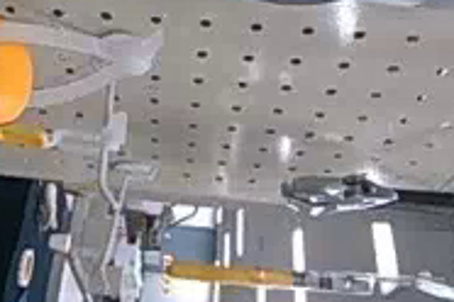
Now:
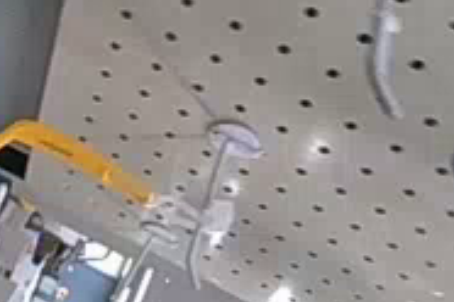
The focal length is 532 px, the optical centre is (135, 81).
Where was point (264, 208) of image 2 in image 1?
[199, 105]
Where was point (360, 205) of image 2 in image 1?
[275, 64]
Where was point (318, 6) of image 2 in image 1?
out of view
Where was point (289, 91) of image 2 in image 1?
out of view
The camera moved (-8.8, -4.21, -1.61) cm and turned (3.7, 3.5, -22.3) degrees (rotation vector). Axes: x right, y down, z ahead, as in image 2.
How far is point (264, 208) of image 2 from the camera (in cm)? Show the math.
Same point in image 1: (199, 105)
Lens distortion: small
Without the rotation = (199, 105) rotated by (-3.7, -3.5, 22.3) degrees = (147, 155)
Disparity in x = 147 − 264 = -117 px
Pixels from centre = 147 − 135 = 12 px
Depth = (focal length × move right − pixels from centre × move ahead) ÷ disparity = (532 × (-8.8) − 12 × (-1.61)) ÷ (-117) = (-4681.6 − (-19.32)) ÷ (-117) = -4662.28 ÷ (-117) = 39.8 cm
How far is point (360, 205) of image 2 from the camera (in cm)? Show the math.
Same point in image 1: (275, 64)
Lens distortion: small
Without the rotation = (275, 64) rotated by (-3.7, -3.5, 22.3) degrees = (231, 145)
Disparity in x = 231 − 360 = -129 px
Pixels from centre = 231 − 135 = 96 px
Depth = (focal length × move right − pixels from centre × move ahead) ÷ disparity = (532 × (-8.8) − 96 × (-1.61)) ÷ (-129) = (-4681.6 − (-154.56)) ÷ (-129) = -4527.04 ÷ (-129) = 35.1 cm
